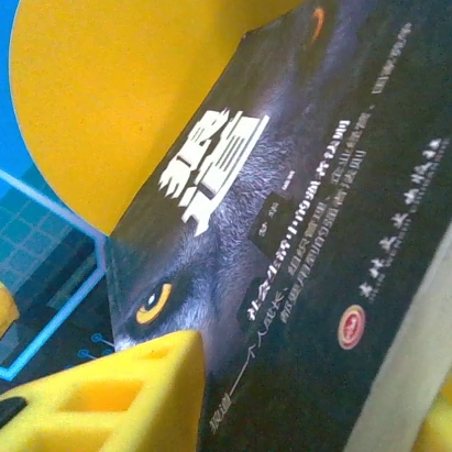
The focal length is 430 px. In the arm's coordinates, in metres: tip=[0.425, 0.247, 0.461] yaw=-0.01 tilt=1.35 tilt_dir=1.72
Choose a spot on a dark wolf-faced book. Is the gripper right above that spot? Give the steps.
Dark wolf-faced book: pixel (332, 220)
Where the gripper would land: (285, 352)
Gap right in the picture ≈ 0.025 m
Gap up in the picture ≈ 0.008 m
Picture right, in the arm's axes = (cos(yaw), sin(yaw)) = (cos(-0.01), sin(-0.01)) = (1.000, -0.010)
Picture up, in the arm's axes = (-sin(yaw), cos(yaw)) = (0.010, 1.000)
Move = gap right × picture right + gap up × picture up = 0.025 × (1.000, -0.010) + 0.008 × (0.010, 1.000) = (0.025, 0.008) m
Target = tip + move = (0.425, 0.247) + (0.025, 0.008) = (0.450, 0.255) m
Distance to move = √(0.025² + 0.008²) = 0.026 m
Lined up (within 0.02 m)? 0.026 ≥ 0.02, so no
